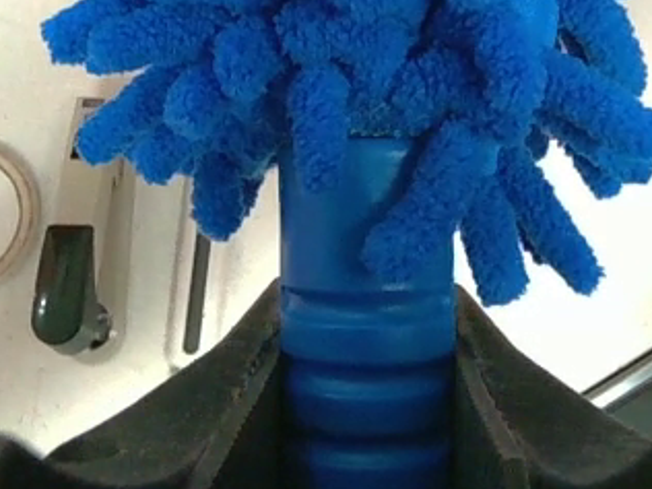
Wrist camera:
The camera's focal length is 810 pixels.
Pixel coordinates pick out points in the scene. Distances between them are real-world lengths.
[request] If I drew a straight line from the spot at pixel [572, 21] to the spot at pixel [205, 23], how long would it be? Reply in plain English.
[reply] The straight-line distance between the spot at pixel [572, 21] and the spot at pixel [205, 23] is 4.9 centimeters.
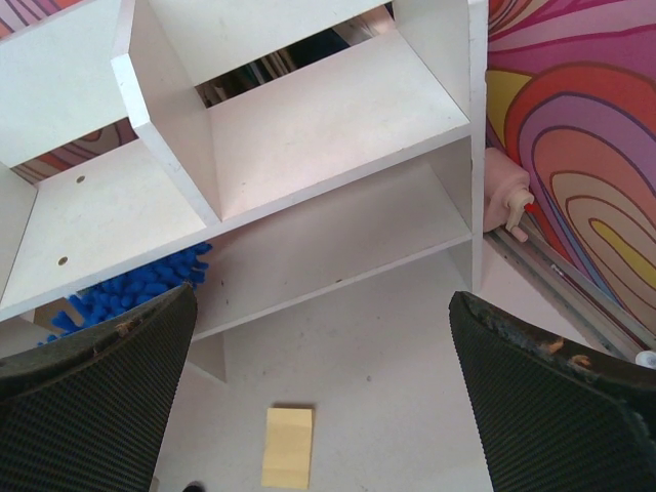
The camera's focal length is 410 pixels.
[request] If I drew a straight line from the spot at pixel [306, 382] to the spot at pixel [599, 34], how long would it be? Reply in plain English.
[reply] The straight-line distance between the spot at pixel [306, 382] and the spot at pixel [599, 34] is 41.4 centimeters.
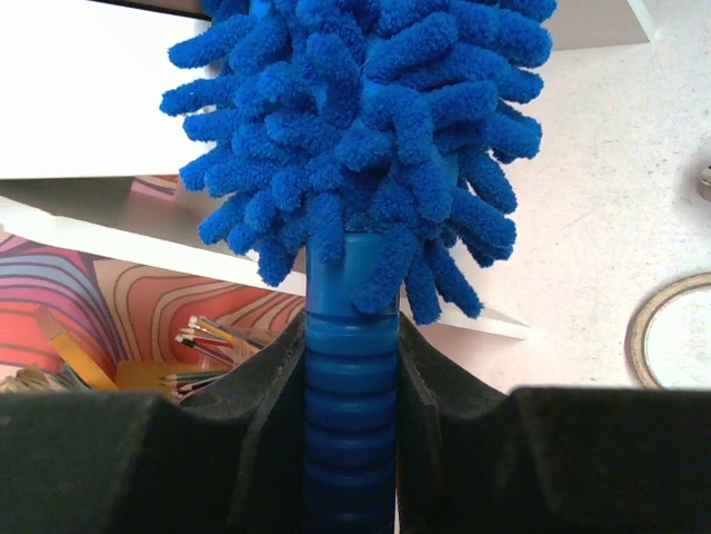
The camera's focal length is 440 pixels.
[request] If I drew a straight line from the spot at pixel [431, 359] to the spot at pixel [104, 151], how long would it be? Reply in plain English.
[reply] The straight-line distance between the spot at pixel [431, 359] and the spot at pixel [104, 151] is 10.2 centimeters.
